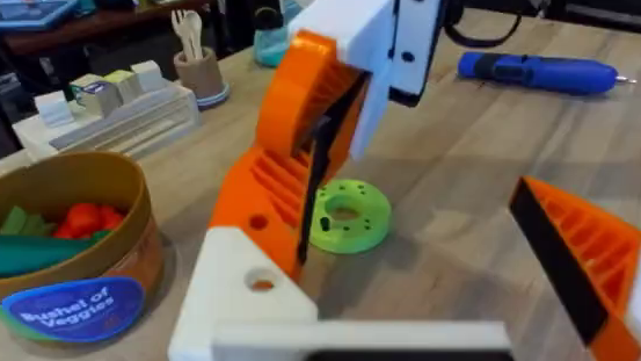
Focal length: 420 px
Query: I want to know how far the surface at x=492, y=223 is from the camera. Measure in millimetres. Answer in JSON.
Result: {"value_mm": 405}
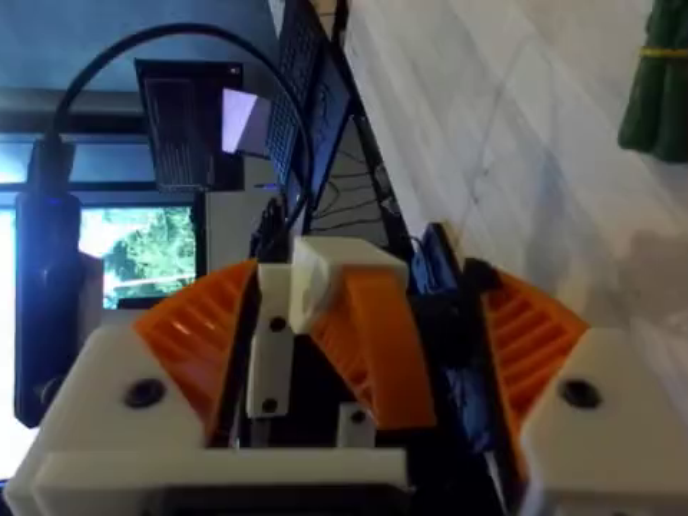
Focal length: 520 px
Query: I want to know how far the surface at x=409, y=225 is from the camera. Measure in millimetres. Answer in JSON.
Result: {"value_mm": 572}
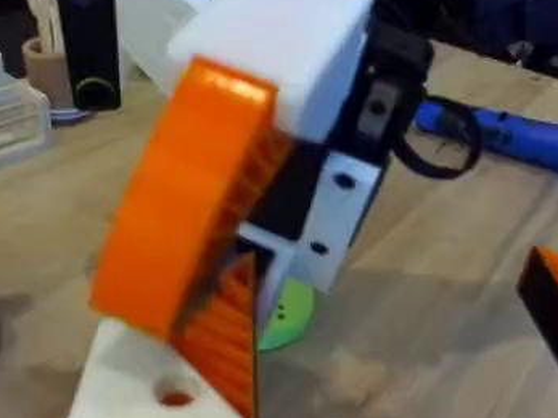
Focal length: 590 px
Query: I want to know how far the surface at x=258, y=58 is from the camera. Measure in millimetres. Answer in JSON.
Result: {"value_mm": 106}
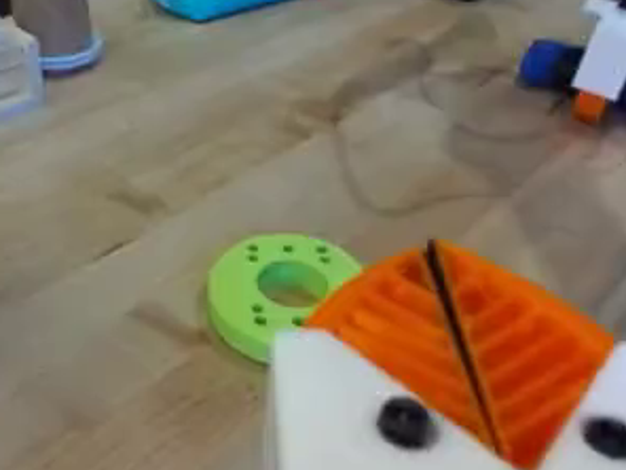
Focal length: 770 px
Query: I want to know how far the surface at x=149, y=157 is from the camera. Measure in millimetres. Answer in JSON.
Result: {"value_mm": 516}
